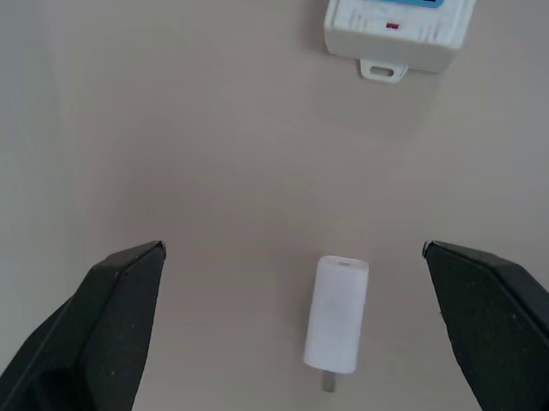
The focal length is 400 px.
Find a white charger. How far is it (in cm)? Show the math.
Position in the image: (337, 313)
Edge pixels: (309, 320), (360, 327)
Span in the image = sqrt((360 - 309)^2 + (327 - 320)^2) = 51 px
True span: about 2.3 cm
Distance = focal length * true span / span in the image = 400 * 2.3 / 51 = 18.0 cm
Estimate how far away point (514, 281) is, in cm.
7.1
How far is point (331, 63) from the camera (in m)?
0.205
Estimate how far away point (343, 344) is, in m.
0.171
